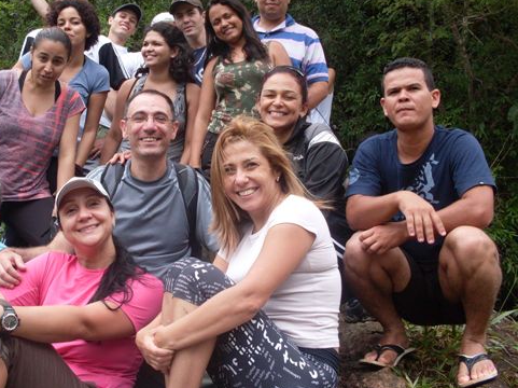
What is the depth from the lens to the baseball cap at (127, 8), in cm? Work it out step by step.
Edge pixels: (112, 12), (141, 18)
Actual size across the view ≈ 15.9 cm
Size in the image = √((141 − 112)² + (18 − 12)²) = 30 px
Focal length ≈ 760 px
Depth = focal length × actual size / size in the image = 760 × 15.9 / 30 = 402.8 cm
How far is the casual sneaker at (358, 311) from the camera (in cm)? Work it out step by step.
Edge pixels: (344, 319), (374, 319)
Actual size across the view ≈ 10.4 cm
Size in the image = 374 − 344 = 30 px
Depth = focal length × actual size / size in the image = 760 × 10.4 / 30 = 263.5 cm
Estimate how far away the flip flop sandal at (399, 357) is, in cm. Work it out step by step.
Edge pixels: (359, 363), (414, 349)
Actual size across the view ≈ 17.7 cm
Size in the image = √((414 − 359)² + (363 − 349)²) = 57 px
Depth = focal length × actual size / size in the image = 760 × 17.7 / 57 = 236.0 cm
